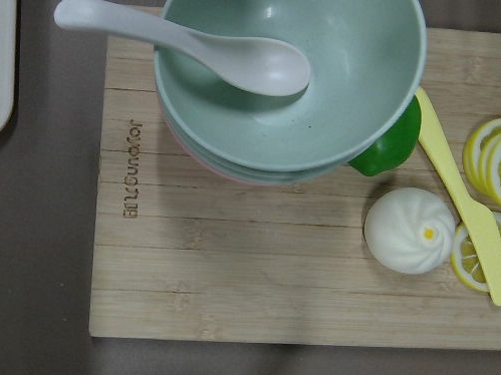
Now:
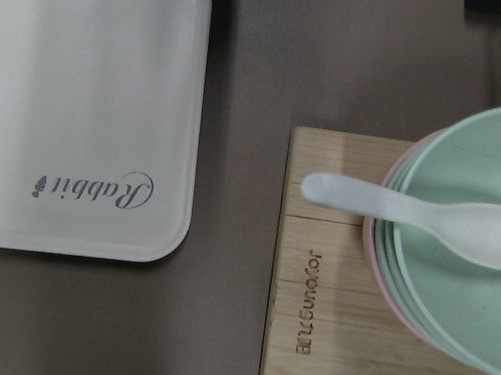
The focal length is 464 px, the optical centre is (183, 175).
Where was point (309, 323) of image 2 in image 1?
[134, 188]
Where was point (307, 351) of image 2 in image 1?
[134, 214]
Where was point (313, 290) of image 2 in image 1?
[136, 157]
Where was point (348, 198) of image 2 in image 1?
[92, 16]
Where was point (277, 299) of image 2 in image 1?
[102, 168]
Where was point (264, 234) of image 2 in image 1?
[90, 112]
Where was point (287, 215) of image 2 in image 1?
[106, 88]
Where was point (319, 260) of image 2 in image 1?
[140, 128]
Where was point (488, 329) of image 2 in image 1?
[263, 150]
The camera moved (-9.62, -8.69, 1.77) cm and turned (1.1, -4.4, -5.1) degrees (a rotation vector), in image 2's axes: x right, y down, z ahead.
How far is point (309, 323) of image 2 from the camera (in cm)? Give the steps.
Match in image 1: (134, 188)
Lens distortion: small
Corrected for the turn = (134, 188) rotated by (-1.1, 4.4, 5.1) degrees = (168, 194)
Parallax in x = 168 − 309 = -141 px
Pixels from centre = 168 − 183 = -15 px
Depth = (focal length × move right − pixels from centre × move ahead) ÷ parallax = (464 × (-9.62) − (-15) × 1.77) ÷ (-141) = (-4463.68 − (-26.55)) ÷ (-141) = -4437.13 ÷ (-141) = 31.5 cm
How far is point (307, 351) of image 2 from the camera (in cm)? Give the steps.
Match in image 1: (134, 214)
Lens distortion: small
Corrected for the turn = (134, 214) rotated by (-1.1, 4.4, 5.1) degrees = (166, 220)
Parallax in x = 166 − 307 = -141 px
Pixels from centre = 166 − 183 = -17 px
Depth = (focal length × move right − pixels from centre × move ahead) ÷ parallax = (464 × (-9.62) − (-17) × 1.77) ÷ (-141) = (-4463.68 − (-30.09)) ÷ (-141) = -4433.59 ÷ (-141) = 31.4 cm
